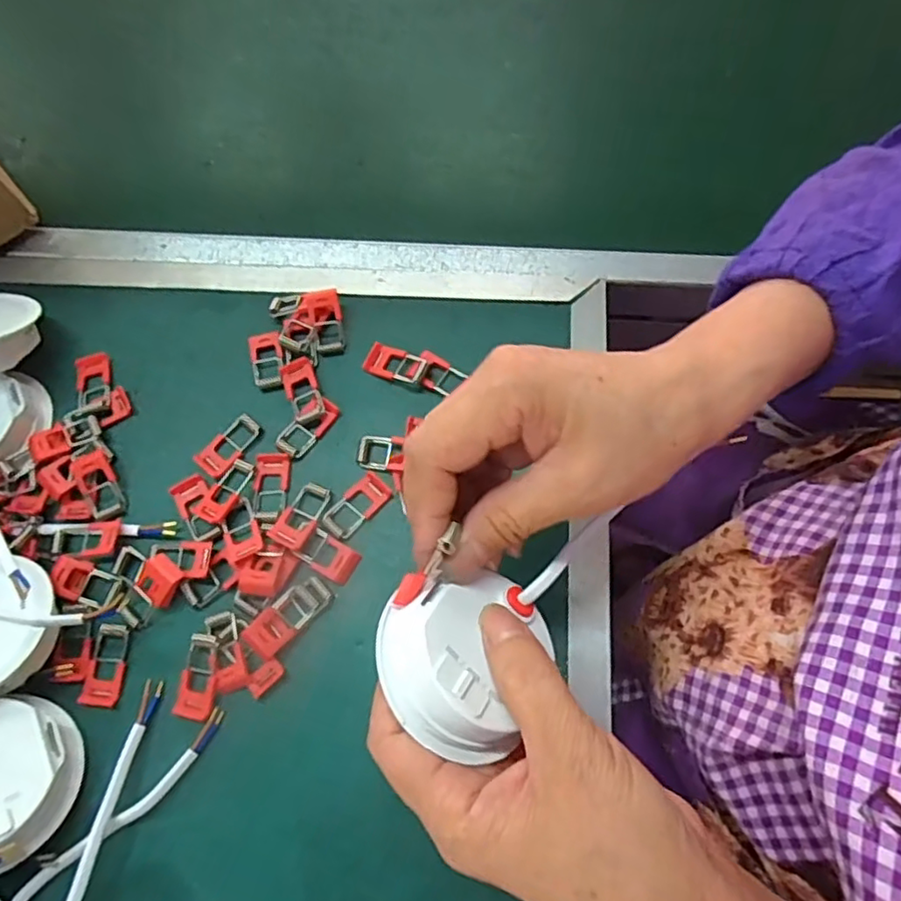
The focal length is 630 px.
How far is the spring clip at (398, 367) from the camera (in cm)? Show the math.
Endpoints: (366, 355), (422, 375)
Actual size: about 3.4 cm
Size in pixels = sqrt((422 - 366)^2 + (375 - 355)^2) = 59 px
Distance = focal length * actual size / size in pixels = 630 * 3.4 / 59 = 36.3 cm
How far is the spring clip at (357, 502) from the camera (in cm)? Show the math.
Endpoints: (328, 533), (382, 479)
Actual size: about 4.0 cm
Size in pixels = sqrt((382 - 328)^2 + (533 - 479)^2) = 76 px
Distance = focal length * actual size / size in pixels = 630 * 4.0 / 76 = 33.2 cm
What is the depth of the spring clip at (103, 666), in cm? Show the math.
Endpoints: (120, 624), (95, 708)
Actual size: about 4.2 cm
Size in pixels = sqrt((120 - 95)^2 + (708 - 624)^2) = 88 px
Distance = focal length * actual size / size in pixels = 630 * 4.2 / 88 = 30.1 cm
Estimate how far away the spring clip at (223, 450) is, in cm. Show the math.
Endpoints: (202, 471), (256, 422)
Actual size: about 4.0 cm
Size in pixels = sqrt((256 - 202)^2 + (471 - 422)^2) = 73 px
Distance = focal length * actual size / size in pixels = 630 * 4.0 / 73 = 34.5 cm
